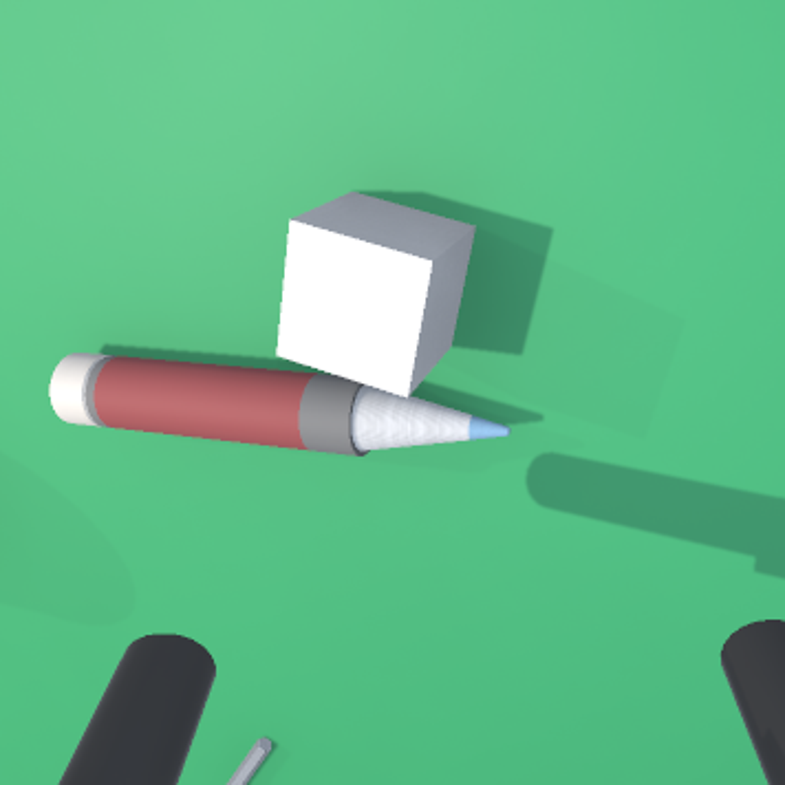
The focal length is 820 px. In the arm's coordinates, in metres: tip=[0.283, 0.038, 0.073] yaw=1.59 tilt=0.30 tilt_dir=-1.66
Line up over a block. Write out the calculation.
Block: pixel (373, 289)
Spot straight below the gripper: (548, 464)
Error right in the picture ≈ -0.026 m
Error up in the picture ≈ 0.045 m
Picture right, in the arm's axes = (cos(yaw), sin(yaw)) = (cos(1.59), sin(1.59)) = (-0.019, 1.000)
Picture up, in the arm's axes = (-sin(yaw), cos(yaw)) = (-1.000, -0.019)
Move = error right × picture right + error up × picture up = -0.026 × (-0.019, 1.000) + 0.045 × (-1.000, -0.019) = (-0.045, -0.027) m
Goal = tip + move = (0.283, 0.038) + (-0.045, -0.027) = (0.238, 0.011) m
Distance to move = √((-0.045)² + (-0.027)²) = 0.052 m
Already lined up (within 0.02 m)? 0.052 ≥ 0.02, so no
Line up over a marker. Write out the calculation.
Marker: pixel (252, 406)
Spot straight below the gripper: (548, 464)
Error right in the picture ≈ -0.060 m
Error up in the picture ≈ 0.013 m
Picture right, in the arm's axes = (cos(yaw), sin(yaw)) = (cos(1.59), sin(1.59)) = (-0.019, 1.000)
Picture up, in the arm's axes = (-sin(yaw), cos(yaw)) = (-1.000, -0.019)
Move = error right × picture right + error up × picture up = -0.060 × (-0.019, 1.000) + 0.013 × (-1.000, -0.019) = (-0.012, -0.060) m
Goal = tip + move = (0.283, 0.038) + (-0.012, -0.060) = (0.271, -0.022) m
Distance to move = √((-0.012)² + (-0.060)²) = 0.061 m
Already lined up (within 0.02 m)? 0.061 ≥ 0.02, so no
